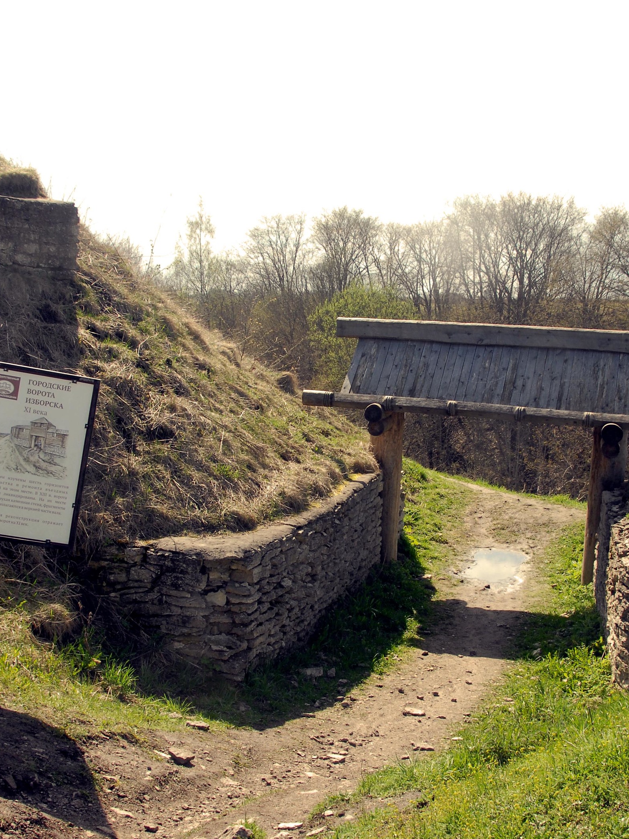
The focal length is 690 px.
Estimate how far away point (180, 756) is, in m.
4.58
